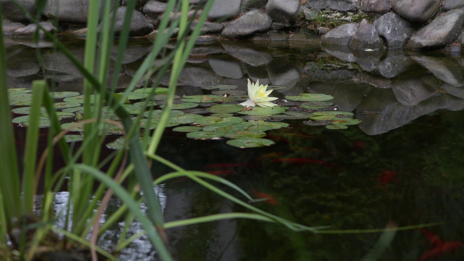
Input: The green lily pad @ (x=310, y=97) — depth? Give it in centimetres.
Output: Roughly 272.2 cm
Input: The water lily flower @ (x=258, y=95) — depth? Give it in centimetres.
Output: Roughly 253.3 cm
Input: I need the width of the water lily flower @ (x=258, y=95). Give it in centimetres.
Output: Roughly 12.0 cm
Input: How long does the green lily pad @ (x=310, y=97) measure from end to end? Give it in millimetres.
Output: Roughly 200 mm
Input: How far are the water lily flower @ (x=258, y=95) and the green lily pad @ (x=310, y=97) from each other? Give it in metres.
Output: Roughly 0.292 m
